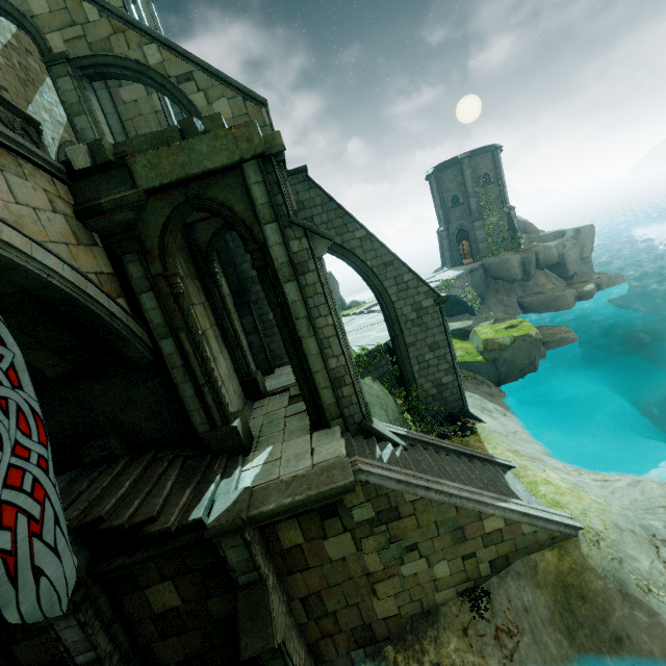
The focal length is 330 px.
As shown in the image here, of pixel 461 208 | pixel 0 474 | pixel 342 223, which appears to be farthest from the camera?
pixel 461 208

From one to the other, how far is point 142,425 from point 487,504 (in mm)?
9035

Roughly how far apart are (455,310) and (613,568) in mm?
25417

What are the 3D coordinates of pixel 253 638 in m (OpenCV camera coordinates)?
(-1.47, 5.64, 6.14)

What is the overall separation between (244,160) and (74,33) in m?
8.40

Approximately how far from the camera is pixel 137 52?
10555mm

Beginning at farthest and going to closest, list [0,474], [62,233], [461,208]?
[461,208] > [62,233] > [0,474]

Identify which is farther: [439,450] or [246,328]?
[246,328]

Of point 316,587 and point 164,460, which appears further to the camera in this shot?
point 164,460

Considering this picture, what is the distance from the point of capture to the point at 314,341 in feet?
28.6

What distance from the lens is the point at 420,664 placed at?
299 inches

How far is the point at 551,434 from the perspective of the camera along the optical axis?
14.1m

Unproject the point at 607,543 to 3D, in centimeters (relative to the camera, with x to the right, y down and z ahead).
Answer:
(644, 495, 782)

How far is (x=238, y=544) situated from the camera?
21.3ft

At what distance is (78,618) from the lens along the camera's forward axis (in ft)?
20.5

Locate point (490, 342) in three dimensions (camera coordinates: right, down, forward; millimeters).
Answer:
(8522, 534, 18000)

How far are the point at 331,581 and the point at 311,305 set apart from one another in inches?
254

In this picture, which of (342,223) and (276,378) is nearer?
(342,223)

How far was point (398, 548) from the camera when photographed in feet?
24.7

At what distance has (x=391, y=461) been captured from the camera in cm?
851

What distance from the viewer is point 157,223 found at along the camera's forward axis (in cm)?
789

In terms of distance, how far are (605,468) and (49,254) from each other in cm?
1676

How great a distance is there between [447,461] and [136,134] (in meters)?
18.0
